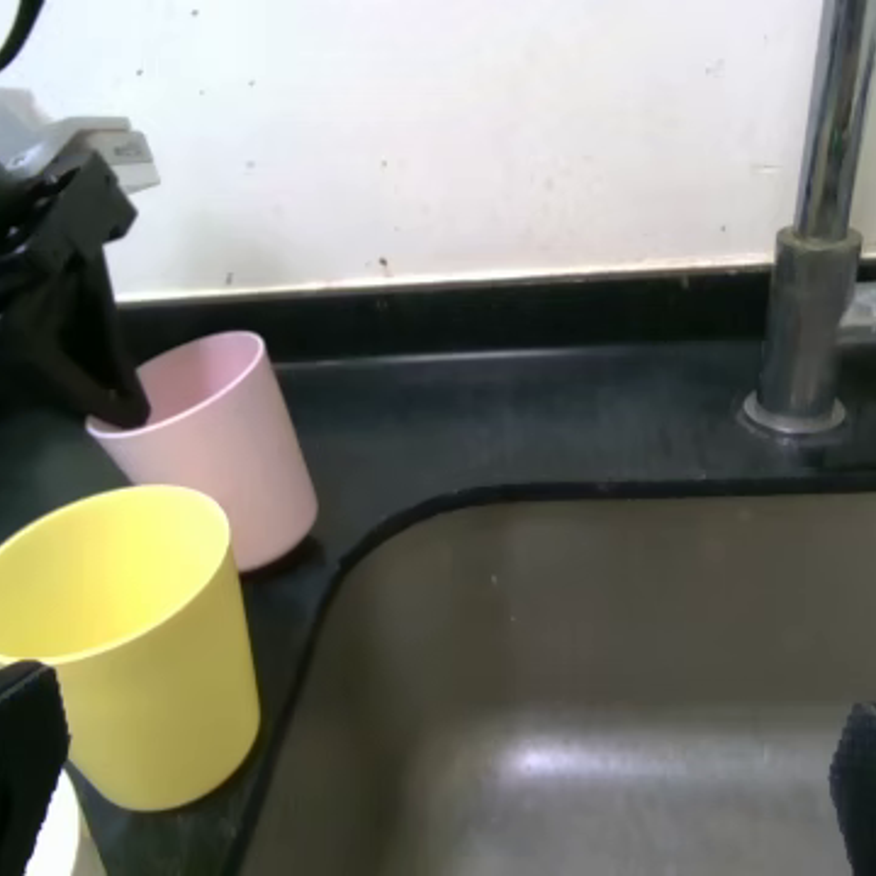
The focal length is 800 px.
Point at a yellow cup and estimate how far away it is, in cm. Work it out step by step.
Pixel: (103, 597)
Edge pixels: (42, 518), (248, 749)
Apparent size = sqrt((248 - 42)^2 + (749 - 518)^2) = 310 px
Physical size: about 9.6 cm
Depth = focal length * physical size / apparent size = 800 * 9.6 / 310 = 24.8 cm
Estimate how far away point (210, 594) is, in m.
0.21
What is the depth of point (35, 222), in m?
0.26
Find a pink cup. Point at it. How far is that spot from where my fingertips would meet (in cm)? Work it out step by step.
Where the fingertips would meet: pixel (457, 684), depth: about 9.8 cm
Pink cup: pixel (212, 446), depth: about 28.8 cm
Ahead = object depth - fingertip depth = 28.8 - 9.8 = 19.0 cm
Right of the fingertips: about -8.8 cm
Down from the fingertips: about -3.0 cm
Total distance = sqrt(ahead^2 + right^2 + down^2) = sqrt(19.0^2 + (-8.8)^2 + (-3.0)^2) = 21.2 cm
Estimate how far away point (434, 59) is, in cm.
42.7
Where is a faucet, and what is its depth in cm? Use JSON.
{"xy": [828, 315], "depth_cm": 35.6}
